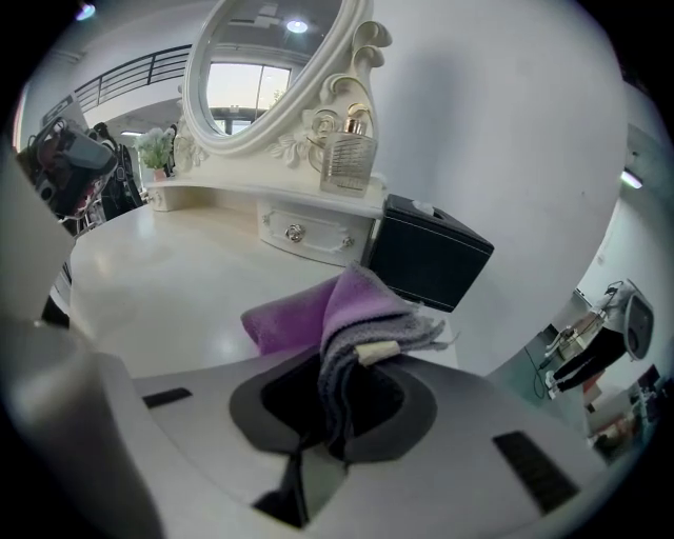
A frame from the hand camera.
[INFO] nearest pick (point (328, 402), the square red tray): No square red tray in view.
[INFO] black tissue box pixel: (427, 253)
